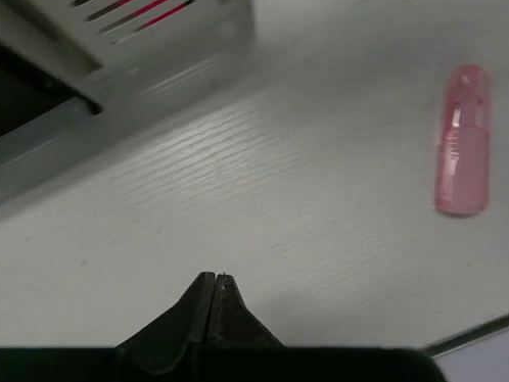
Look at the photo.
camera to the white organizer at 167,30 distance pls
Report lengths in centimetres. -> 21.9 cm.
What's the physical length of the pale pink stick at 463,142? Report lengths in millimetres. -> 87 mm.
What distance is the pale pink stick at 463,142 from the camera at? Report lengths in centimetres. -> 22.6 cm.
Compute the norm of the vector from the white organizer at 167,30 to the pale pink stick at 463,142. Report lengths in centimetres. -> 17.8 cm.
